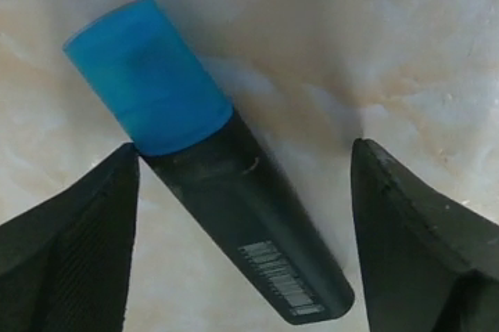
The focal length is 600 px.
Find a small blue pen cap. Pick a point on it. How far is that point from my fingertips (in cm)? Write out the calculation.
Where the fingertips would meet: pixel (249, 155), depth ≈ 14.9 cm
Small blue pen cap: pixel (135, 62), depth ≈ 13.0 cm
Ahead = object depth − fingertip depth = 13.0 − 14.9 = -1.9 cm
Right of the fingertips ≈ -2.5 cm
Down from the fingertips ≈ -2.2 cm
Distance = √(ahead² + right² + down²) = √((-1.9)² + (-2.5)² + (-2.2)²) = 3.8 cm
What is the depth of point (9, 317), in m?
0.066
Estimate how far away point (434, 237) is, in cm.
8.7
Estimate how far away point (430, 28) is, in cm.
13.3
